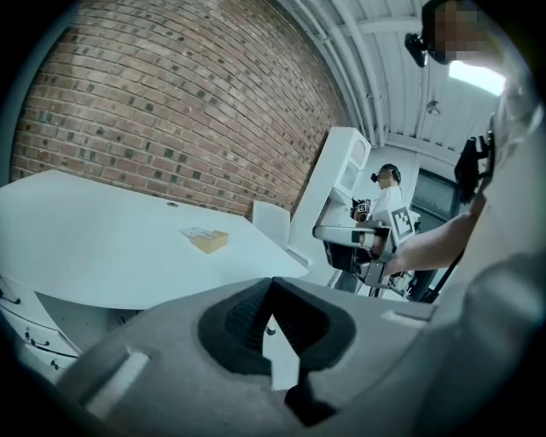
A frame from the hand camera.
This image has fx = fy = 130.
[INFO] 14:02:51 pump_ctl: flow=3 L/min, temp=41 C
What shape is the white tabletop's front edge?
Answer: The tabletop's front edge looks curved, at least through this wide-angle lens.
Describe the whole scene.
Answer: A white desk with drawers stands by a brick wall, with a small yellowish object on top. On the right, a person in a light top holds a gripper-like device, and another person with headgear stands farther back. The dark jaws of the camera's own gripper are at the bottom.
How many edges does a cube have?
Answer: A cube has twelve edges.
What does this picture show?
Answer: A wide-angle view from a gripper shows a white desk against a brick wall, with people wearing head-mounted gear on the right.
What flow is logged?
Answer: 3 L/min
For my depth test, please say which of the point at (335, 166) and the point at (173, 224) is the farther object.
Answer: The point at (335, 166), it's more distant.
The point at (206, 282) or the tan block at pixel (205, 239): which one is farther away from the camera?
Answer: I think the tan block at pixel (205, 239).
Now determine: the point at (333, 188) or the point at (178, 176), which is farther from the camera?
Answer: The point at (333, 188), I'd say.
